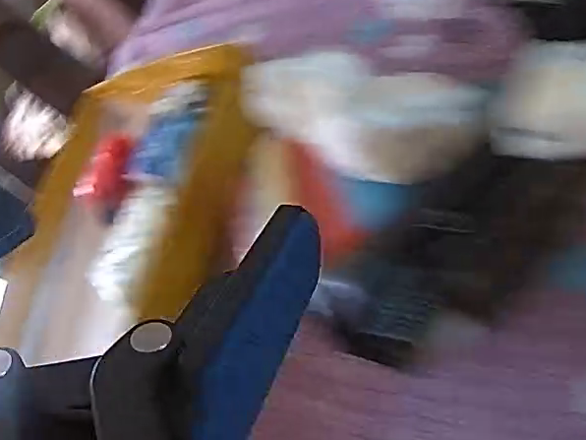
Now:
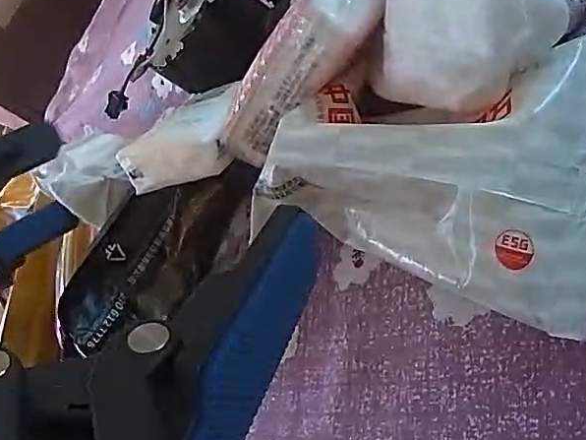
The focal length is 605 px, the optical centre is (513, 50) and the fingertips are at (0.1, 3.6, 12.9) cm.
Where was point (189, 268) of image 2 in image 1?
[526, 244]
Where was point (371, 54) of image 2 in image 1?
out of view
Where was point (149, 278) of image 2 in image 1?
[488, 253]
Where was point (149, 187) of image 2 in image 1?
[565, 154]
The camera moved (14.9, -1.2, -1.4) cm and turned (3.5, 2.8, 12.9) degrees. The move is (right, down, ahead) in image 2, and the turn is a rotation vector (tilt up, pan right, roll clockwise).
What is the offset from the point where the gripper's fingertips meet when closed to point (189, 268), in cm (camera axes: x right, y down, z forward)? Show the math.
Same point in image 1: (526, 244)
Lens distortion: too large to triangulate
Depth ~ 21.1 cm
Right of the camera ~ -13.3 cm
Down from the camera ~ 8.9 cm
From the fingertips = (right, down, depth) - fingertips = (-13.3, 8.9, 21.1) - (0.1, 3.6, 12.9) = (-13.4, 5.3, 8.2) cm
Would closing now pinch that exact spot? no
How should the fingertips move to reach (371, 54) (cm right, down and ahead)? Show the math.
Same point in image 1: out of view, so can't triangulate
Depth ~ 17.6 cm
Right of the camera = (x - centre x) * depth / focal length = (371 - 513) * 17.6 / 605 = -4.1 cm
Down from the camera = (y - centre y) * depth / focal length = (54 - 50) * 17.6 / 605 = 0.1 cm
From the fingertips = (right, down, depth) - fingertips = (-4.1, 0.1, 17.6) - (0.1, 3.6, 12.9) = (-4.2, -3.5, 4.7) cm
Would closing now pinch that exact spot? no
